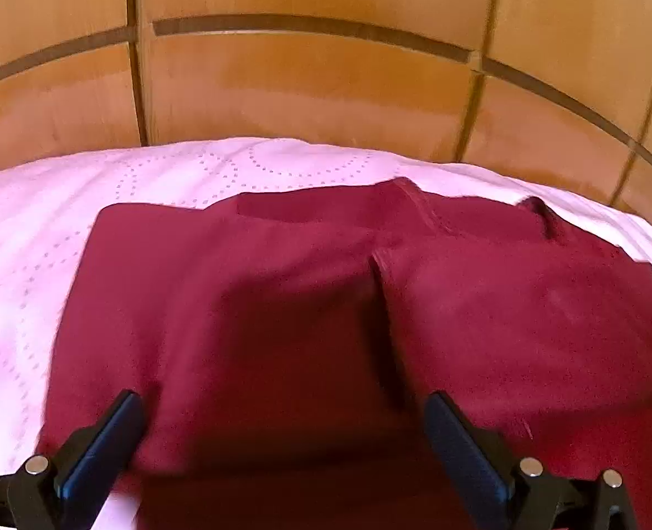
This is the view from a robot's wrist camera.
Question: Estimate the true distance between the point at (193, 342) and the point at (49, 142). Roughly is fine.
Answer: 40 cm

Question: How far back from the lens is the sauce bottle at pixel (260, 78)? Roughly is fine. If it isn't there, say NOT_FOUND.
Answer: NOT_FOUND

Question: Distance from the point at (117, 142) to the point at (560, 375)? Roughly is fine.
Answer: 47 cm

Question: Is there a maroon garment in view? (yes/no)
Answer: yes

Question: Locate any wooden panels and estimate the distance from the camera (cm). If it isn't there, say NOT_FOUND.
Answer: (309, 72), 33 cm

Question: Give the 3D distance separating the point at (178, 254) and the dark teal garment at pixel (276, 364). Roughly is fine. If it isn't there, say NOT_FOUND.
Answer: NOT_FOUND

